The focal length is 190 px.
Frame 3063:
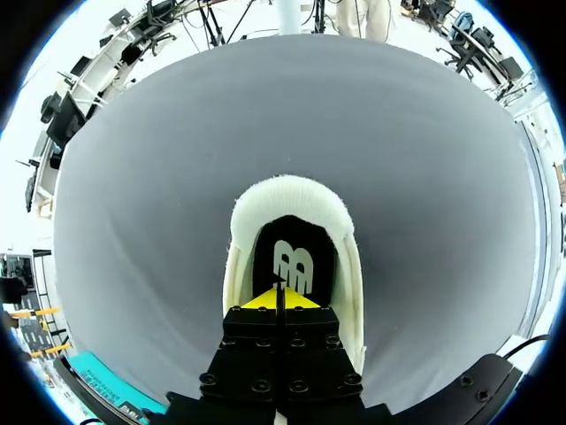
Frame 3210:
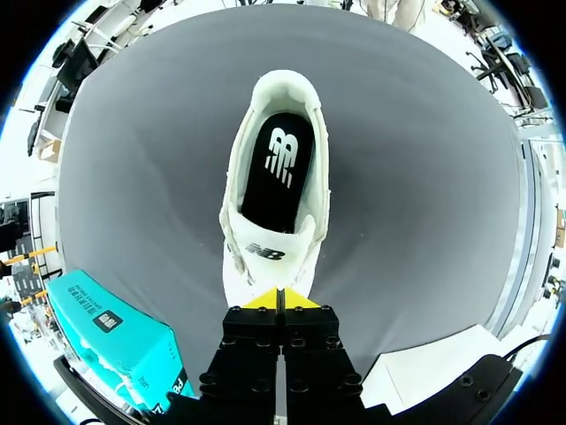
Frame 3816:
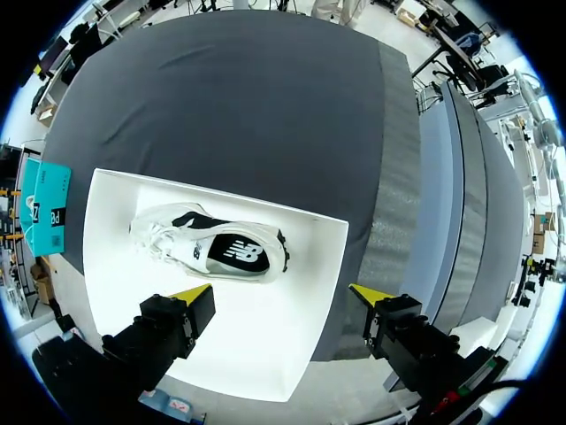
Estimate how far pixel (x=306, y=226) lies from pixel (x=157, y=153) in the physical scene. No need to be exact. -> 34cm
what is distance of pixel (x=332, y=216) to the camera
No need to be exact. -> That's 34cm.
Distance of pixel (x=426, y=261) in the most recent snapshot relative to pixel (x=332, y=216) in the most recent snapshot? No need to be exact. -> About 31cm.
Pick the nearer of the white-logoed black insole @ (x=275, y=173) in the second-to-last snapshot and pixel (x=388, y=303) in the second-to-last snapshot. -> the white-logoed black insole @ (x=275, y=173) in the second-to-last snapshot
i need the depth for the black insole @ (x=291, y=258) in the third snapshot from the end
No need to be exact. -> 13cm, roughly.
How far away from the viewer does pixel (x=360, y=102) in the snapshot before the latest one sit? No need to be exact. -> Pixel (x=360, y=102) in the snapshot before the latest one sits about 21cm away.
